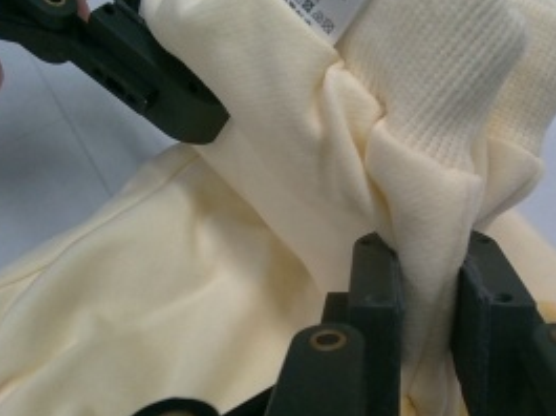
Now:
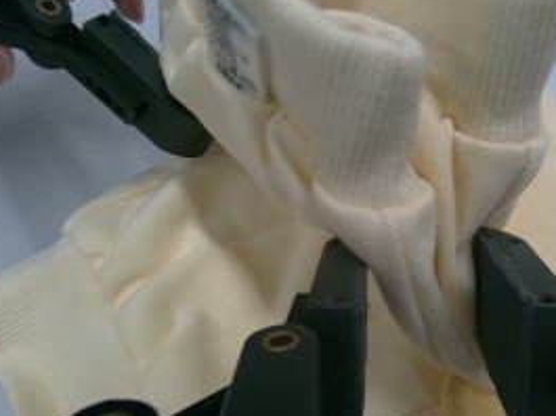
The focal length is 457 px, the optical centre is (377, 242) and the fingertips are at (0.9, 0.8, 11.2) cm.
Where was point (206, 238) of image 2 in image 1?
[101, 320]
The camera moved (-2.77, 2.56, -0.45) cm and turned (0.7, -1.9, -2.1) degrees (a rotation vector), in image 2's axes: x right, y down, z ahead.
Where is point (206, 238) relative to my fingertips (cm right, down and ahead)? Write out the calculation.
Match in image 1: (101, 320)
Lens distortion: small
Without the rotation = (101, 320) rotated by (-0.7, 1.9, 2.1) degrees = (118, 314)
Disparity in x = 118 - 206 = -88 px
Pixels from centre = 118 - 377 = -259 px
Depth = (focal length * move right - pixels from centre * move ahead) / disparity = (457 * (-2.77) - (-259) * (-0.45)) / (-88) = (-1265.89 - 116.55) / (-88) = -1382.44 / (-88) = 15.7 cm
Right of the camera = (x - centre x) * depth / focal length = (206 - 377) * 15.7 / 457 = -5.9 cm
Down from the camera = (y - centre y) * depth / focal length = (238 - 242) * 15.7 / 457 = -0.1 cm
Offset = (right, down, depth) - fingertips = (-5.9, -0.1, 15.7) - (0.9, 0.8, 11.2) = (-6.8, -0.9, 4.5) cm
Would the fingertips close on that exact spot? no
